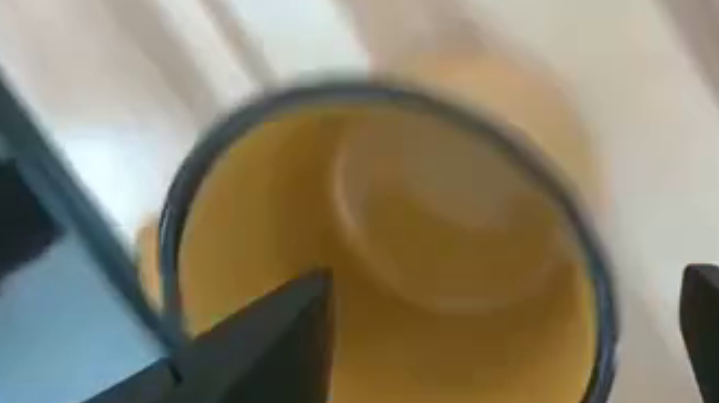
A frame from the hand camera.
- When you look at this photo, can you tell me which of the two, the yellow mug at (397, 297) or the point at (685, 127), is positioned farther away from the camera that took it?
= yellow mug at (397, 297)
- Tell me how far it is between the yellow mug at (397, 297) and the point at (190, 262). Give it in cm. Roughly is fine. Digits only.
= 9
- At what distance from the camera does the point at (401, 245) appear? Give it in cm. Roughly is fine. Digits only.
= 26
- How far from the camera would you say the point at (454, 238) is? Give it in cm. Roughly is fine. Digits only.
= 25
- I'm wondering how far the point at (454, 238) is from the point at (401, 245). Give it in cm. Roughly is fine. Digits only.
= 2
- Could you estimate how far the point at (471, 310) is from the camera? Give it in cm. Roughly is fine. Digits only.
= 25
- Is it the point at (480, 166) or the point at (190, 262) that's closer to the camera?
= point at (190, 262)
